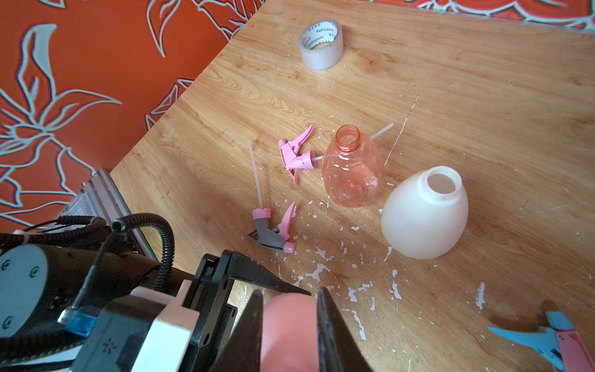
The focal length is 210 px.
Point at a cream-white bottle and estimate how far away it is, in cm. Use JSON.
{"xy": [426, 205], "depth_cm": 17.7}
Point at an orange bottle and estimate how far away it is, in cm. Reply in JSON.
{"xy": [352, 161], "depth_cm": 24.0}
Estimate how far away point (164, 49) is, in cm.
56.0
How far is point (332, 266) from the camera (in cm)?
30.4
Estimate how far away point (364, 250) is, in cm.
29.9
